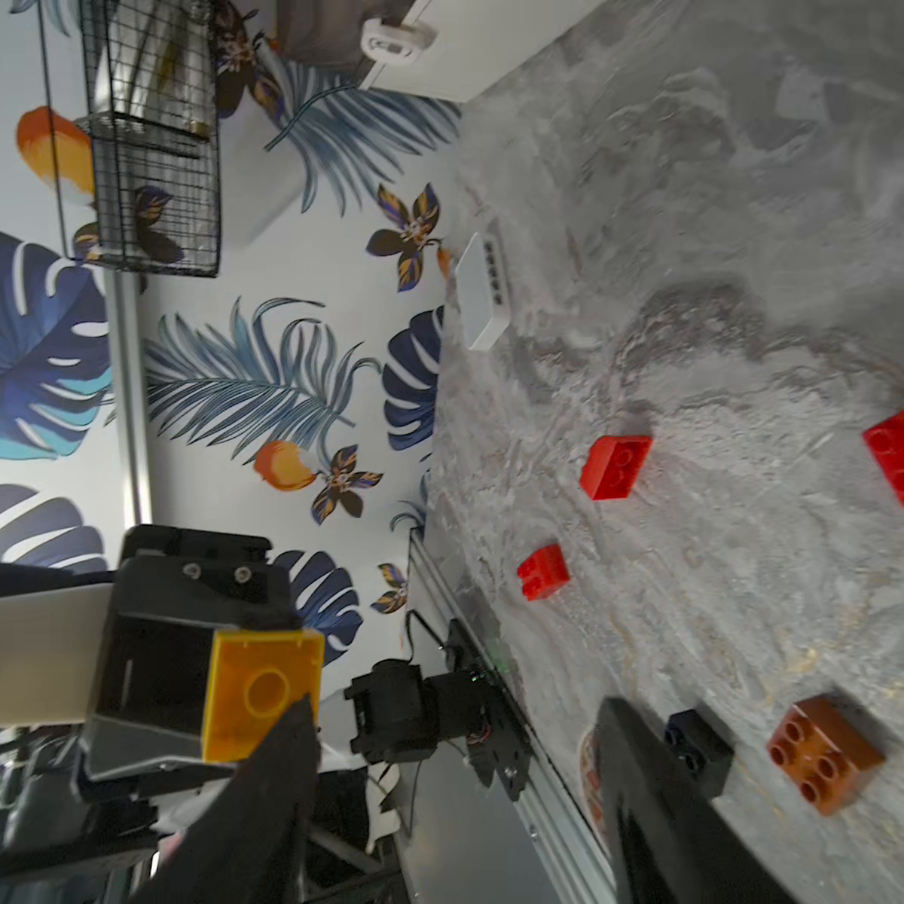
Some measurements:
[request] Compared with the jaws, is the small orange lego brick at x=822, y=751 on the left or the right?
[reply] I'd say right.
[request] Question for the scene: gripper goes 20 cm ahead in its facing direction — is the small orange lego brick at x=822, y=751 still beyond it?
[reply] No.
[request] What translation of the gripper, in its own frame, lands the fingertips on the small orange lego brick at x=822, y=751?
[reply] The gripper should go 15.8 cm to the right, 12.6 cm down and 8.2 cm forward.
